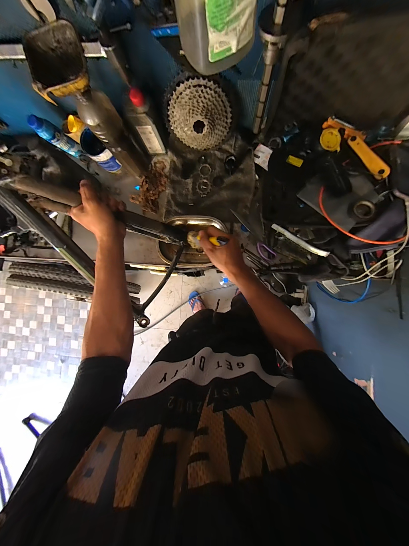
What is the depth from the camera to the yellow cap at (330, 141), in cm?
46.3
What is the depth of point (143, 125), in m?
0.477
